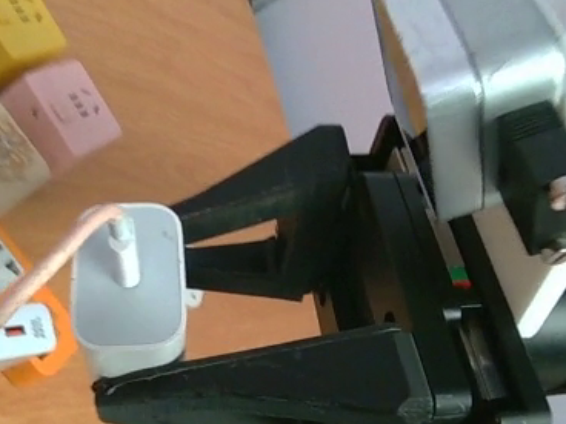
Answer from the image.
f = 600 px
### Sorting objects by depth in ascending order, with depth measured from the camera, which comes first, the white adapter seen at [129, 295] or the pink cube seen at [57, 106]?
The white adapter.

### Would the test x > width / 2 evaluate to true for the white adapter seen at [129, 295]?
No.

### Would the pink cube seen at [57, 106] lead if the white adapter seen at [129, 295] and the pink cube seen at [57, 106] got reeled in toward the camera together?
No.

